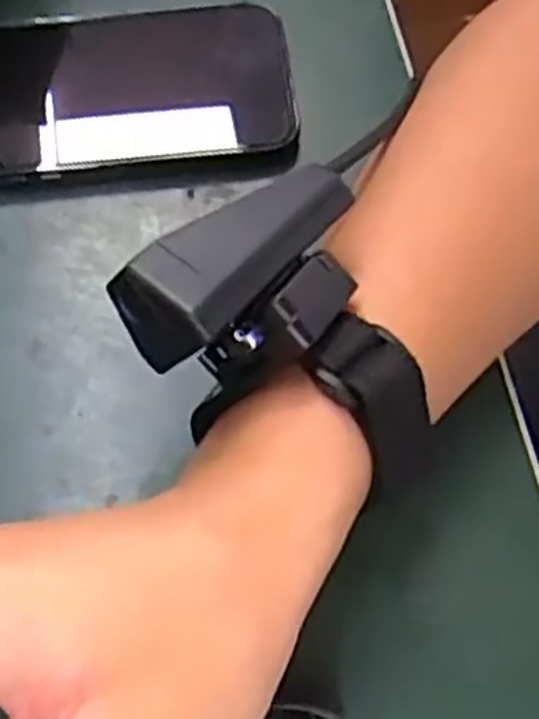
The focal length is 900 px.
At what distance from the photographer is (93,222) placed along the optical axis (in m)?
0.352

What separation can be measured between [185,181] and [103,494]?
0.132m

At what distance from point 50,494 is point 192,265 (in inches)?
4.56

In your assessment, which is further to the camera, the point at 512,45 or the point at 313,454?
the point at 512,45

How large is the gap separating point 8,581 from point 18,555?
10 mm

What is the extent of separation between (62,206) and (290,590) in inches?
7.91

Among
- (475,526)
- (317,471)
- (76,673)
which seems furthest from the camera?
(475,526)

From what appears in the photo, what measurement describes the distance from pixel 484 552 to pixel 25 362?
17.1cm

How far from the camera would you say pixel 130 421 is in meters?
0.313

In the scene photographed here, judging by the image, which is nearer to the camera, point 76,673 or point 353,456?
point 76,673

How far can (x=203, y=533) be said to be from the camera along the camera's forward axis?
0.695 feet

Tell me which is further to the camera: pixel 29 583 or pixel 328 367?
pixel 328 367

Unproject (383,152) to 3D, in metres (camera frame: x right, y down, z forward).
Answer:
(0.036, -0.067, 0.303)

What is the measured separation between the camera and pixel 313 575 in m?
0.221

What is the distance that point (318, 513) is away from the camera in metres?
0.228

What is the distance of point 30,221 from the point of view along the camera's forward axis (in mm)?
351

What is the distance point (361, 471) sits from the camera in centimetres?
23.9

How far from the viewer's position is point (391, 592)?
29.4 cm

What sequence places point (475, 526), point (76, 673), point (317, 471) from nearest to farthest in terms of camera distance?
point (76, 673), point (317, 471), point (475, 526)

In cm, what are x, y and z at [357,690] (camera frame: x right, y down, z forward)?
(2.6, 10.2, 28.1)

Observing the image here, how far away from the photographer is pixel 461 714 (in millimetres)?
285

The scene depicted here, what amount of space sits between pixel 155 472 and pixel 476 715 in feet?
0.412

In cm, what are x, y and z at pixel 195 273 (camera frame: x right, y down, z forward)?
(-2.0, -2.2, 23.0)
